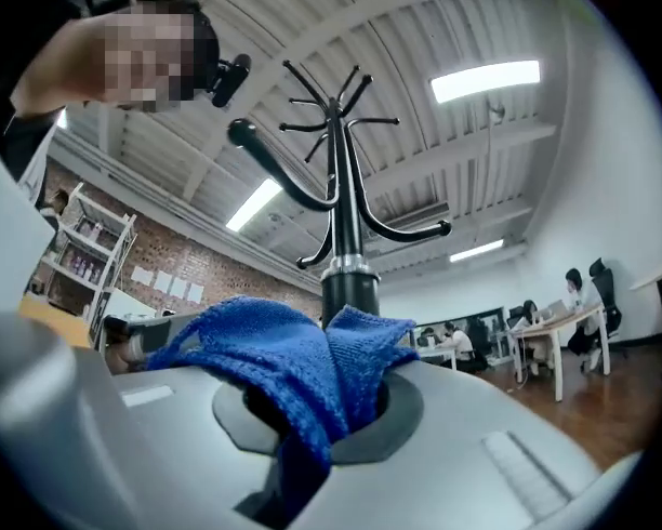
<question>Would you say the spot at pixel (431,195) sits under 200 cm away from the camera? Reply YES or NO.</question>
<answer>NO</answer>
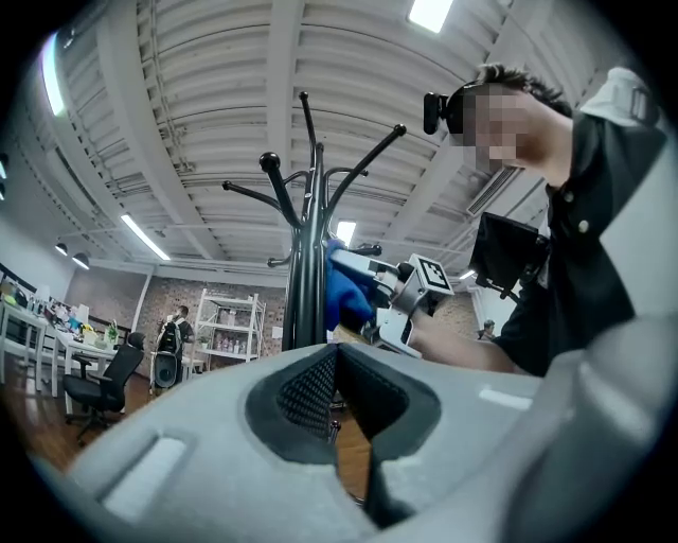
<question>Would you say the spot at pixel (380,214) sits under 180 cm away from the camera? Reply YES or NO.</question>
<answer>NO</answer>
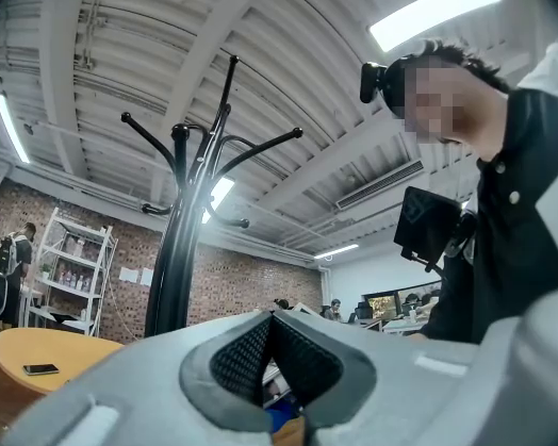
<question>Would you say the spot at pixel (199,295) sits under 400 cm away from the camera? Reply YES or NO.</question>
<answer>YES</answer>
